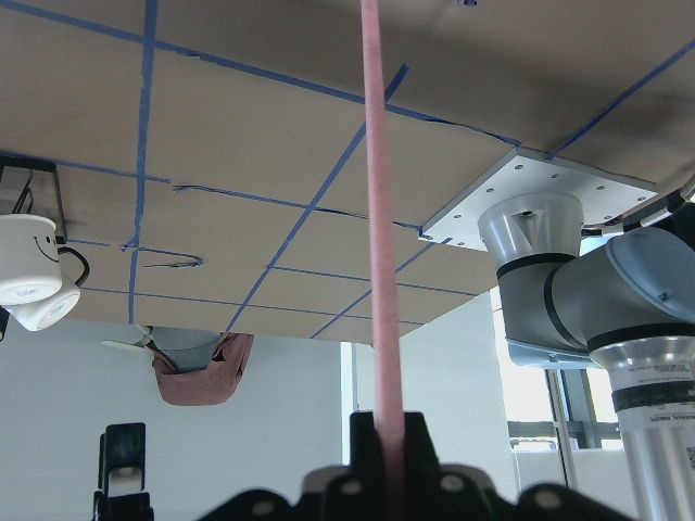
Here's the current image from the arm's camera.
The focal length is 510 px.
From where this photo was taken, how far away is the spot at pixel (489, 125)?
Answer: Around 58.7 centimeters.
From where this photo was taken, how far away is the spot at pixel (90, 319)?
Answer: Around 122.7 centimeters.
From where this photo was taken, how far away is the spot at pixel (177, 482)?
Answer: Around 206.4 centimeters.
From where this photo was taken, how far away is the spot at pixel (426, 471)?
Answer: Around 12.0 centimeters.
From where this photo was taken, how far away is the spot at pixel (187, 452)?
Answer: Around 211.4 centimeters.
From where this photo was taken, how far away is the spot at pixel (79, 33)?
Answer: Around 45.4 centimeters.
